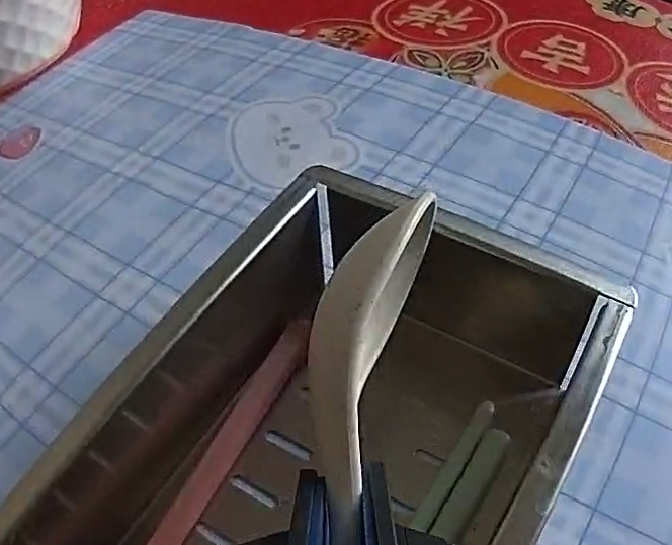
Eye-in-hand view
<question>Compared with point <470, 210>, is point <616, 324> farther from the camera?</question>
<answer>no</answer>
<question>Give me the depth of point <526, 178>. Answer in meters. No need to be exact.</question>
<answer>0.23 m</answer>
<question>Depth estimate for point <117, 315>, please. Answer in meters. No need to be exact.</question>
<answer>0.20 m</answer>
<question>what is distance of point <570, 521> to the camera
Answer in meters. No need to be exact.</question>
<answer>0.14 m</answer>
